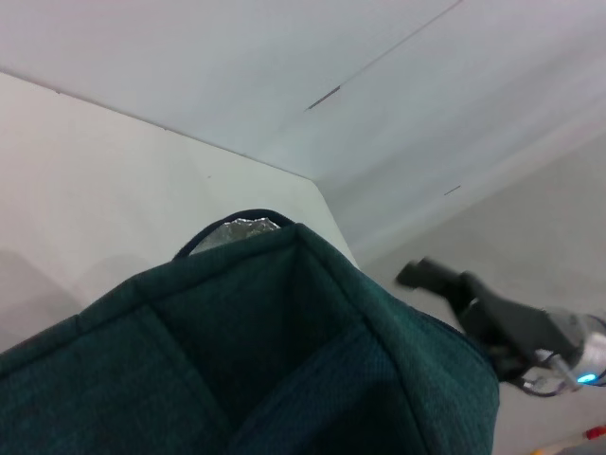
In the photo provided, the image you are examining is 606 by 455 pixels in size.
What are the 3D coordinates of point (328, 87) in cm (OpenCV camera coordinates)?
(3.3, -15.1, 61.3)

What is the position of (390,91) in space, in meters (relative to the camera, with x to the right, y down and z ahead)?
(0.110, -0.164, 0.683)

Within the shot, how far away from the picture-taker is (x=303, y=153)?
753 mm

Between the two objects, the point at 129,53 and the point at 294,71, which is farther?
the point at 294,71

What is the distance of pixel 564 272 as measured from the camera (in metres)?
1.435

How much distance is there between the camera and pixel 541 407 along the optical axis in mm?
1342

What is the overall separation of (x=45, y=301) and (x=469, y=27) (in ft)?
1.631

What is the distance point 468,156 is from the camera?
1071mm

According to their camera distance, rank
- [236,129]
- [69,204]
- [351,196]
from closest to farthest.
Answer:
[69,204]
[236,129]
[351,196]

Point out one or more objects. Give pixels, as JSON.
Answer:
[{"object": "bag fabric", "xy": [285, 360]}]

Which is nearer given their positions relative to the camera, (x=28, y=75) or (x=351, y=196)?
(x=28, y=75)

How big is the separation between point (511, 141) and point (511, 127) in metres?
0.094

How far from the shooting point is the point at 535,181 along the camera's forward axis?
4.746 feet

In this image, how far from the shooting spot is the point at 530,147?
1.196 metres

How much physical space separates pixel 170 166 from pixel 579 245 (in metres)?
1.197

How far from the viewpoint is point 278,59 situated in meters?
0.527

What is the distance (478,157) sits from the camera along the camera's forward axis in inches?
43.65

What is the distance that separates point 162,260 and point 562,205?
1237 mm
